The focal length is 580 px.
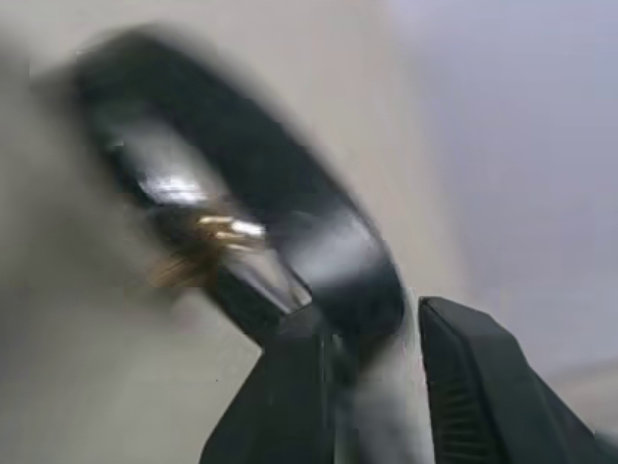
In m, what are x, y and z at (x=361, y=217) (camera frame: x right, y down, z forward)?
(0.010, -0.003, 0.116)

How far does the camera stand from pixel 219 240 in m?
0.107

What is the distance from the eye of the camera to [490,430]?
64 millimetres

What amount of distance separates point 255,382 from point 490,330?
3.4cm

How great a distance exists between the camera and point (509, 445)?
0.062 metres

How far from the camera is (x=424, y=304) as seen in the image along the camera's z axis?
3.66 inches

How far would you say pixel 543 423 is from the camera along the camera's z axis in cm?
6.5

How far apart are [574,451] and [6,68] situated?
147mm

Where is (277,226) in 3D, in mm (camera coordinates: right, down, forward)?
(-6, -1, 105)

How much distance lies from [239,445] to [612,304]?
962 mm

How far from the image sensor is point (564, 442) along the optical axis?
0.064 metres

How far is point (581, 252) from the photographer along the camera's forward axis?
2.901 ft

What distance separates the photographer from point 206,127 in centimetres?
10.9
